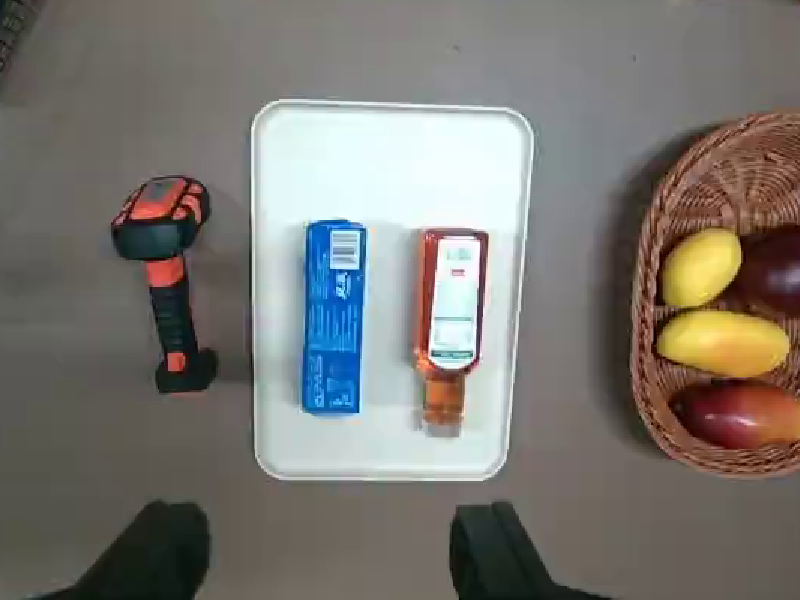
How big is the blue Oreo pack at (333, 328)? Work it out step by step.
Physical size ≈ 17.6 cm
Opposite edges: (331, 413), (336, 221)
Size in the image = sqrt((336 - 331)^2 + (413 - 221)^2) = 192 px
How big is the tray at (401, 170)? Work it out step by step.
Physical size ≈ 37.8 cm
Opposite edges: (389, 478), (392, 103)
Size in the image = sqrt((392 - 389)^2 + (478 - 103)^2) = 375 px
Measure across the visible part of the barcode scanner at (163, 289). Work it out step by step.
Physical size ≈ 19.6 cm
Opposite edges: (158, 177), (169, 391)
Size in the image = sqrt((169 - 158)^2 + (391 - 177)^2) = 214 px
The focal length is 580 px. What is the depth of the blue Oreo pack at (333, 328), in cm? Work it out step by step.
Distance from the camera = focal length * physical size / size in the image = 580 * 17.6 / 192 = 53.2 cm
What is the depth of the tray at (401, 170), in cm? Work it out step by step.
Distance from the camera = focal length * physical size / size in the image = 580 * 37.8 / 375 = 58.5 cm
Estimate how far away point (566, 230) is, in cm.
57.0
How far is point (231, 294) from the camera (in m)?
0.573
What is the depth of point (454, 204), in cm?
56.1
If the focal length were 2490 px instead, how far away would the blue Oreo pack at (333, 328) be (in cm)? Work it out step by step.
Distance from the camera = focal length * physical size / size in the image = 2490 * 17.6 / 192 = 228.2 cm
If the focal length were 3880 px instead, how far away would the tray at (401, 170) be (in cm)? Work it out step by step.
Distance from the camera = focal length * physical size / size in the image = 3880 * 37.8 / 375 = 391.1 cm
